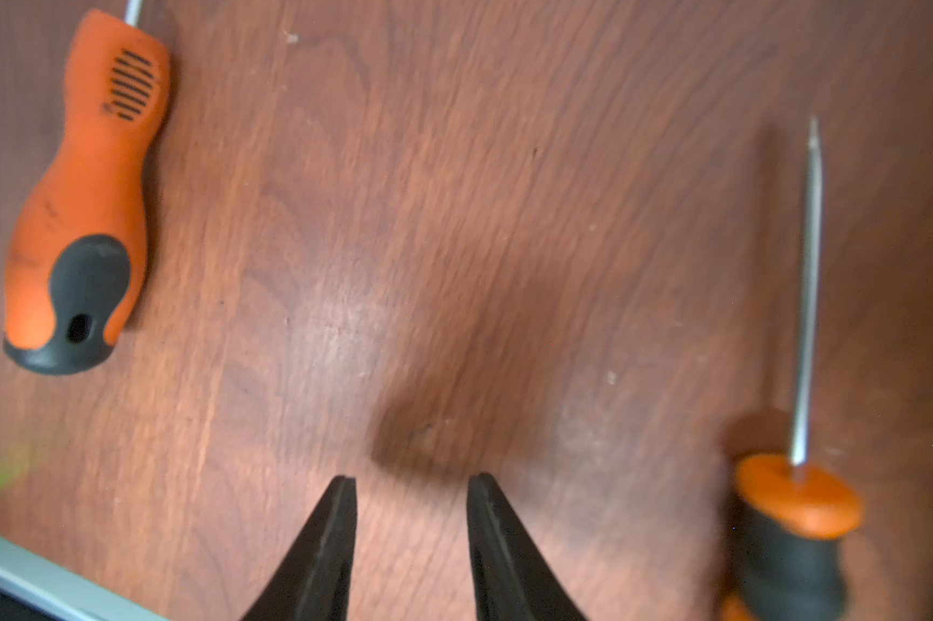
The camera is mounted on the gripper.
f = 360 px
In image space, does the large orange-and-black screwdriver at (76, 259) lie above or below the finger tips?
Above.
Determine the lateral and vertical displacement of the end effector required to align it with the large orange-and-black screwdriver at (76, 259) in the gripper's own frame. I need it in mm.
Left: 83 millimeters and up: 55 millimeters.
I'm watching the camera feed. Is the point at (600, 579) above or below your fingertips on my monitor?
Below.
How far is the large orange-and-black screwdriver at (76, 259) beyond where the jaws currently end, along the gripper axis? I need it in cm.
About 1.8 centimeters.
